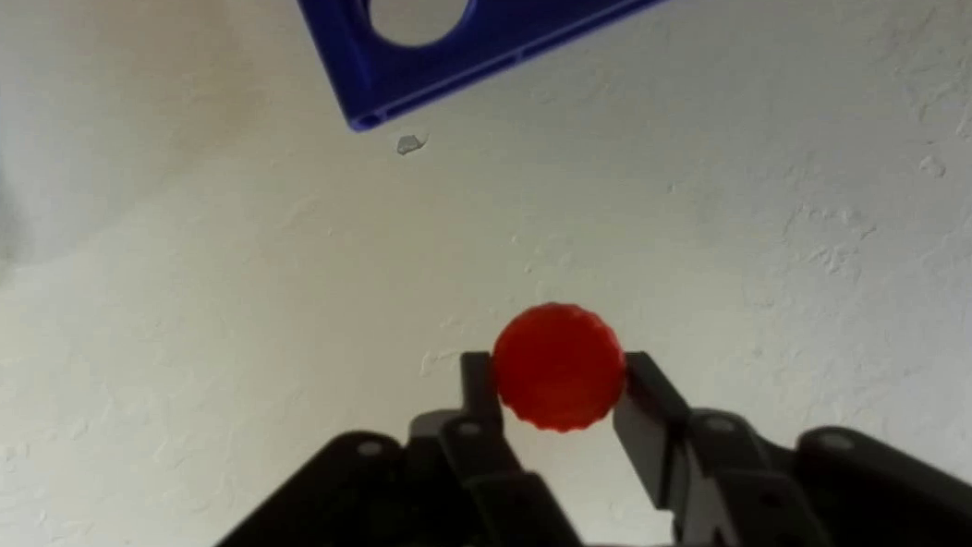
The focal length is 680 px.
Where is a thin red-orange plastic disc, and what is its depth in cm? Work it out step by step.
Position in the image: (558, 361)
Edges: (492, 367), (624, 367)
Apparent span = 624 - 492 = 132 px
Actual span ~ 3.0 cm
Distance from the camera = focal length * actual span / apparent span = 680 * 3.0 / 132 = 15.5 cm
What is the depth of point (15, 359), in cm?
37.1
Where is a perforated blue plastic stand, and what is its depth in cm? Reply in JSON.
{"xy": [529, 12], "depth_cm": 15.0}
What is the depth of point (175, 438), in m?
0.37
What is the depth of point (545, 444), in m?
0.36
